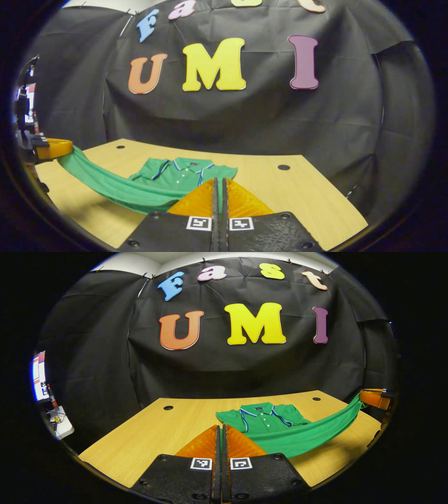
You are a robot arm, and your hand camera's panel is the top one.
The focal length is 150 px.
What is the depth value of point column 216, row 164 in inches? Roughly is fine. 21 inches
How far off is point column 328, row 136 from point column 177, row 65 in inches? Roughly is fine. 36 inches
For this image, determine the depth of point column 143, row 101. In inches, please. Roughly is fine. 31 inches
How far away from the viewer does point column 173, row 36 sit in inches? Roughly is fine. 28 inches
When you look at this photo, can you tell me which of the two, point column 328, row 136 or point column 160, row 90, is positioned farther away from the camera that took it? Point column 160, row 90
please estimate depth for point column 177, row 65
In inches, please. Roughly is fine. 28 inches
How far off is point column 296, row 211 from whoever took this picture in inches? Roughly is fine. 10 inches
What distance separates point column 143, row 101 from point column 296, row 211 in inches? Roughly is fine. 36 inches
